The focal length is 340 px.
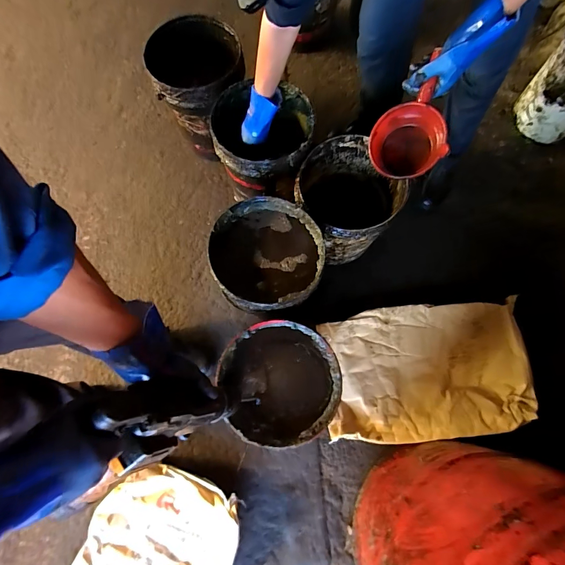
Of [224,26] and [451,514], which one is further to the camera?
[224,26]

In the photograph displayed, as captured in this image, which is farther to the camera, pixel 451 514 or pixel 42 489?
pixel 451 514

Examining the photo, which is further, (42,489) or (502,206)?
(502,206)

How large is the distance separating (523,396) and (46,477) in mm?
1294

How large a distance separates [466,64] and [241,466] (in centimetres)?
125.6

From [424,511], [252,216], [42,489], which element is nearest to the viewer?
[42,489]

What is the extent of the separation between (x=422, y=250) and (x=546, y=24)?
3.970ft

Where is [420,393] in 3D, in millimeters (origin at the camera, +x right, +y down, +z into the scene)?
(467, 376, 1161)

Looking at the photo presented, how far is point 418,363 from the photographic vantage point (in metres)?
1.198

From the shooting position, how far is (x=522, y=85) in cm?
153.5

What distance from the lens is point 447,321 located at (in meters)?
1.220

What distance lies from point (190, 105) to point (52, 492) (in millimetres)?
1092

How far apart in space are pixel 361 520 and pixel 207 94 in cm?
137.1

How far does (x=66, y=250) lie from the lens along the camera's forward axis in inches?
13.22

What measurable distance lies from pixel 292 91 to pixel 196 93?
29.5cm

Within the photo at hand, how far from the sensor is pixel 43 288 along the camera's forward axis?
33.2cm

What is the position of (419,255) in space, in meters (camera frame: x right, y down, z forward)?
(0.548, -0.106, 1.374)

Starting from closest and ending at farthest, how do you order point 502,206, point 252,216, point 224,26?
point 252,216 → point 224,26 → point 502,206

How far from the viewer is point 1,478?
1.025ft

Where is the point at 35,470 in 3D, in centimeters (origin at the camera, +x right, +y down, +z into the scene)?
(-23.8, 18.0, 33.0)

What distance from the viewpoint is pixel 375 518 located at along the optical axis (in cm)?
91.0

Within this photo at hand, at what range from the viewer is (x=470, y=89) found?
1.037 metres

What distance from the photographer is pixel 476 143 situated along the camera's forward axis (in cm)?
147.6
